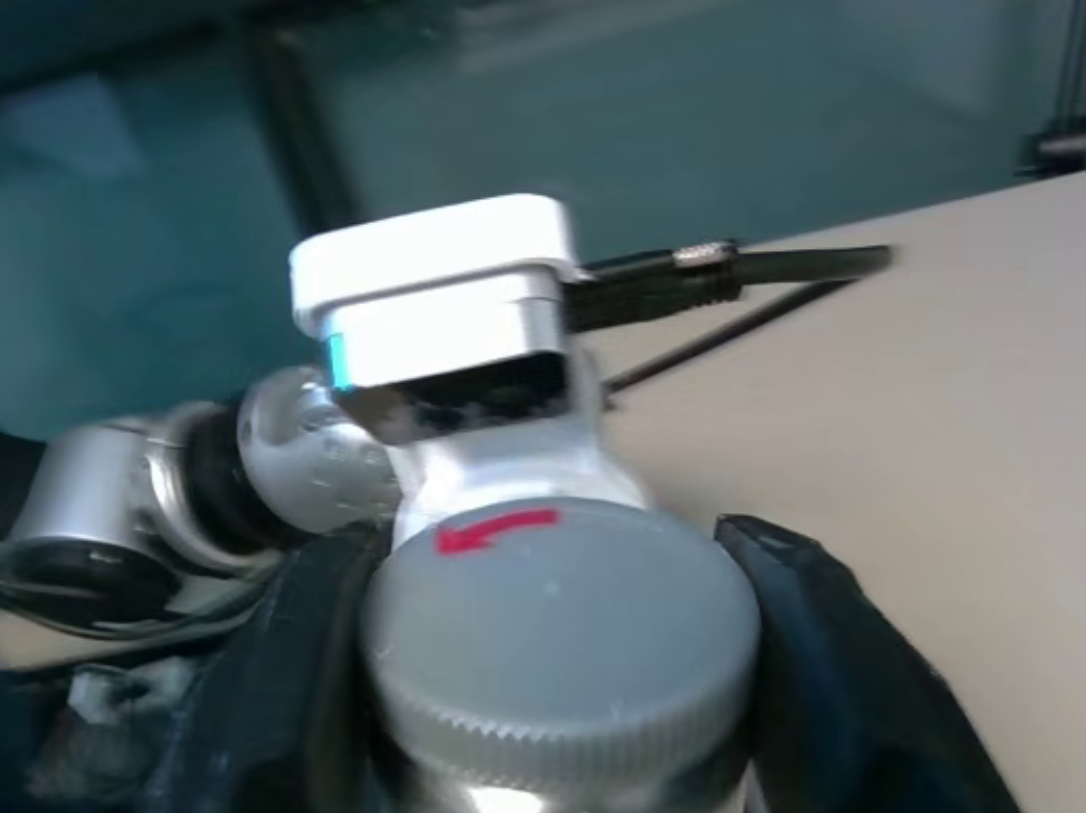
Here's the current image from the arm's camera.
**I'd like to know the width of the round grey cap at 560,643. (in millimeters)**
49 mm

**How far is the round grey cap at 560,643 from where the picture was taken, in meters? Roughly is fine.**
0.10 m

